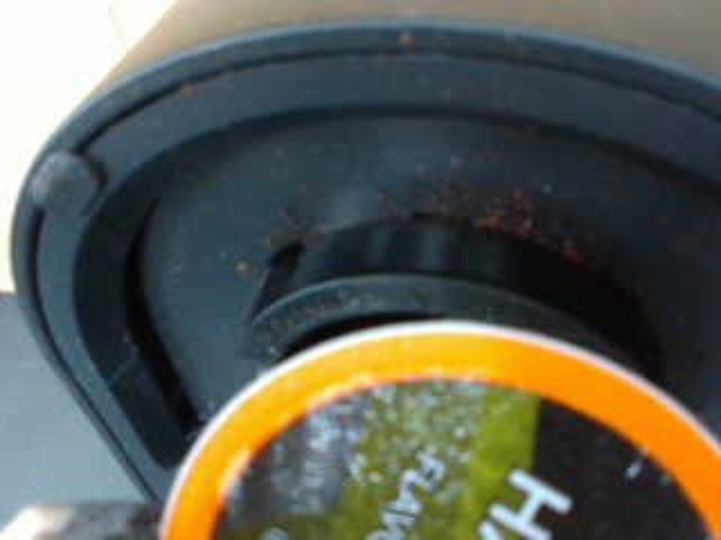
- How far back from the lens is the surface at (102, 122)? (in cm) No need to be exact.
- It's about 7 cm away.
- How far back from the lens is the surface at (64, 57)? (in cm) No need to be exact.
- It's about 41 cm away.
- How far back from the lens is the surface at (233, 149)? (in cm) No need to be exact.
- It's about 8 cm away.
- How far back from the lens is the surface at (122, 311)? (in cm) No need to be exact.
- It's about 10 cm away.
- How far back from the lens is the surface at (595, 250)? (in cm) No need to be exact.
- It's about 8 cm away.
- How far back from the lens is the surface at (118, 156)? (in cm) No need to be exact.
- It's about 7 cm away.
